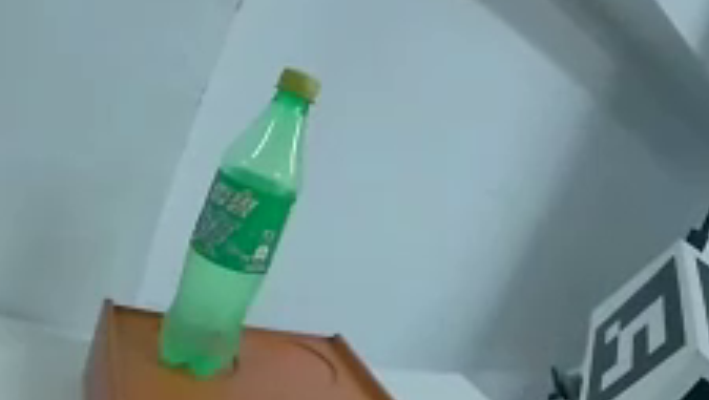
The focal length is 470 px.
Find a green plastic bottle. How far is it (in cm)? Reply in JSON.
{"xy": [253, 193], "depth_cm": 30.9}
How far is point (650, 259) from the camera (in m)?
1.294
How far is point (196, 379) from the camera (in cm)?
33.3
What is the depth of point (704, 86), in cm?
95.1
